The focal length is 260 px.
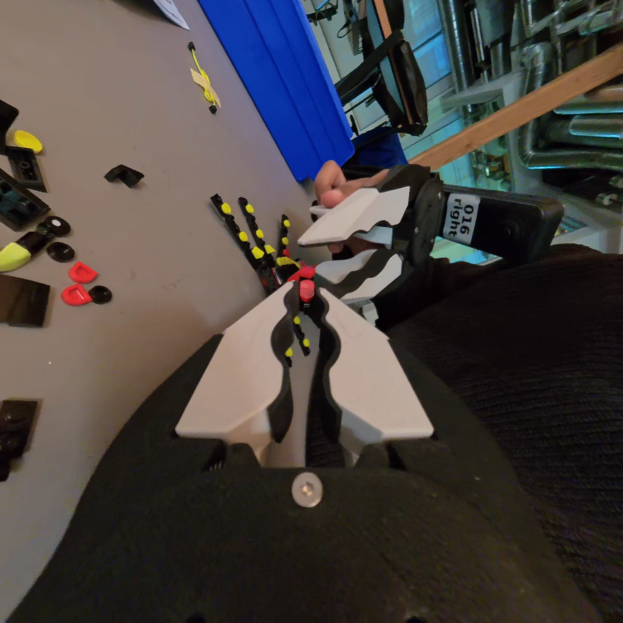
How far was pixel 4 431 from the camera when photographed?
0.247ft

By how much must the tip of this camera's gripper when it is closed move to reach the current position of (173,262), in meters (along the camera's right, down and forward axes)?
(-0.081, -0.015, 0.001)

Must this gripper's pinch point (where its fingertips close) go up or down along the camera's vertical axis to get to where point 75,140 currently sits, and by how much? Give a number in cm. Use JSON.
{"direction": "up", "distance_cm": 6.9}

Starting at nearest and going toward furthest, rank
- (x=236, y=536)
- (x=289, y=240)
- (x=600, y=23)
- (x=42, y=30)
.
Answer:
(x=236, y=536), (x=42, y=30), (x=289, y=240), (x=600, y=23)

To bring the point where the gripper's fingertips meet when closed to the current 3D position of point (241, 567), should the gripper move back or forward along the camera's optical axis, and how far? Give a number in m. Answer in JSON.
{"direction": "back", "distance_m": 0.112}

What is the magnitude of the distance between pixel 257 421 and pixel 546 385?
0.218 meters

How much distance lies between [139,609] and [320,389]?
200mm

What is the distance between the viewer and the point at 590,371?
0.182m

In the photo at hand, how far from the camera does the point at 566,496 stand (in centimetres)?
14.8

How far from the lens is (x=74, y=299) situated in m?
0.104

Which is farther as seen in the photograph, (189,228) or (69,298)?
(189,228)

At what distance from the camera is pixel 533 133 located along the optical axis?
122.56 inches

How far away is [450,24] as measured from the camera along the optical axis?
446.3 centimetres

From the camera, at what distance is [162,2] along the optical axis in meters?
0.234

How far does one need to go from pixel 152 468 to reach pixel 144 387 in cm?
7.2

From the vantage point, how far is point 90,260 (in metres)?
0.114

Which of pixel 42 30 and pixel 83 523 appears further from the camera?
pixel 42 30

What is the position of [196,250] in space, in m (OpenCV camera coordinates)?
(-0.077, -0.041, 0.174)

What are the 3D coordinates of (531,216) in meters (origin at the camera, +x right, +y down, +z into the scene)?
(0.148, -0.064, 0.176)

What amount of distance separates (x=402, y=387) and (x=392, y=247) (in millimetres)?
174

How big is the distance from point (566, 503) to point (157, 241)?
0.896 ft

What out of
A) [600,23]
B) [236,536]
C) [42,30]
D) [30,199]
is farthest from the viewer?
[600,23]

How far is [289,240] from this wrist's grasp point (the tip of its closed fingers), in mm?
187

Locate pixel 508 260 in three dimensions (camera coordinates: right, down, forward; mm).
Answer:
(151, -39, 201)

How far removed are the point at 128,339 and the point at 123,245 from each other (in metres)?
0.049

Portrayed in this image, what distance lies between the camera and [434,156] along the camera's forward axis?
2.434 meters

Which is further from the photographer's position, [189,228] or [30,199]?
[189,228]
